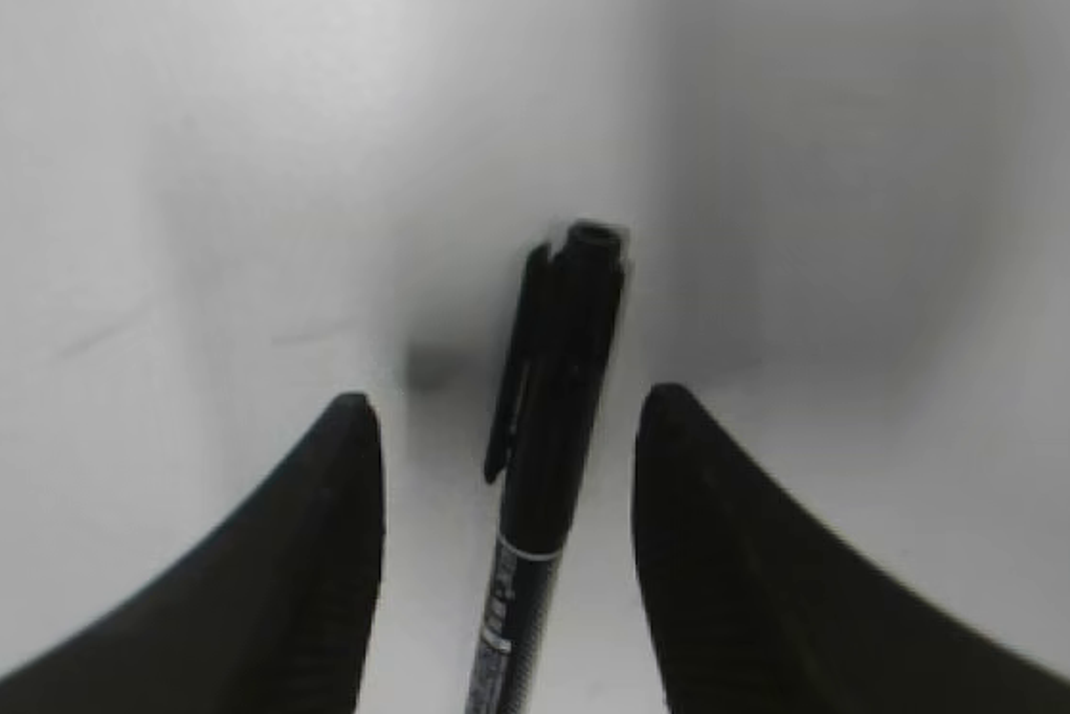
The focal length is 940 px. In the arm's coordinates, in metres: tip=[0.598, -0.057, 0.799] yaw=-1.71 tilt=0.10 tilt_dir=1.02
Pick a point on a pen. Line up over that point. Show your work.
Pen: pixel (552, 458)
Spot straight below the gripper: (516, 426)
Gap right in the picture ≈ 0.005 m
Gap up in the picture ≈ -0.004 m
Picture right, in the arm's axes = (cos(yaw), sin(yaw)) = (cos(-1.71), sin(-1.71)) = (-0.139, -0.990)
Picture up, in the arm's axes = (-sin(yaw), cos(yaw)) = (0.990, -0.139)
Move = gap right × picture right + gap up × picture up = 0.005 × (-0.139, -0.990) + (-0.004) × (0.990, -0.139) = (-0.005, -0.004) m
Goal = tip + move = (0.598, -0.057) + (-0.005, -0.004) = (0.593, -0.061) m
Distance to move = √((-0.005)² + (-0.004)²) = 0.006 m
Already lined up (within 0.02 m)? 0.006 < 0.02, so yes
